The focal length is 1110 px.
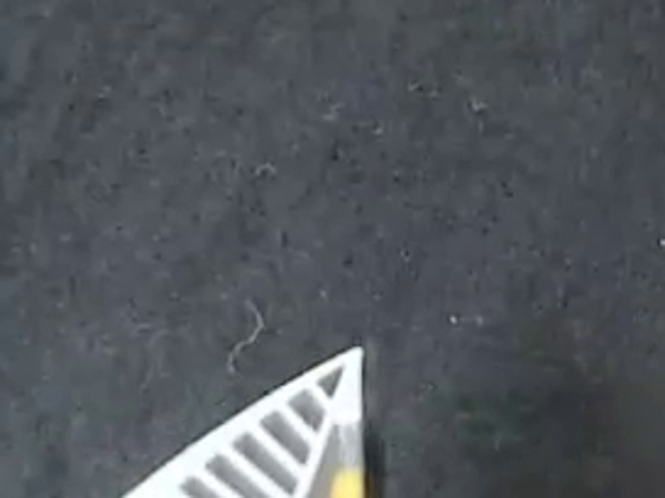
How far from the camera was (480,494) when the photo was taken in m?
0.16

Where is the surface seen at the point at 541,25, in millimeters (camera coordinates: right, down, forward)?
(31, -33, 163)

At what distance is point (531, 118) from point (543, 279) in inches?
0.94

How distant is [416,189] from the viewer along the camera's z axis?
6.37 inches

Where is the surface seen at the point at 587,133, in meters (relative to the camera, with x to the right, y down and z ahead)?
(0.038, -0.017, 0.161)

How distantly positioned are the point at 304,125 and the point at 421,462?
5.2 cm

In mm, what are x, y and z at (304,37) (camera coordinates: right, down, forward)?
(-4, -31, 164)

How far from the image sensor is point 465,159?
0.531 feet

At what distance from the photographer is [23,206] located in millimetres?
164

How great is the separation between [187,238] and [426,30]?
4.7 cm

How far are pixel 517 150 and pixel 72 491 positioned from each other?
7.9 centimetres

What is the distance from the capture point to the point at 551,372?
158 mm

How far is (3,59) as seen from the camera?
0.17 m

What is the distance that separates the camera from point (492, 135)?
0.531 feet

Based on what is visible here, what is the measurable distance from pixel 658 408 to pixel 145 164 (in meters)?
0.08

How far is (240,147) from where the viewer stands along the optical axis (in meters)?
0.16

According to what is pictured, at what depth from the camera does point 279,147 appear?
0.535 feet

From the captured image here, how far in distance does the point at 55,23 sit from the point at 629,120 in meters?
0.09
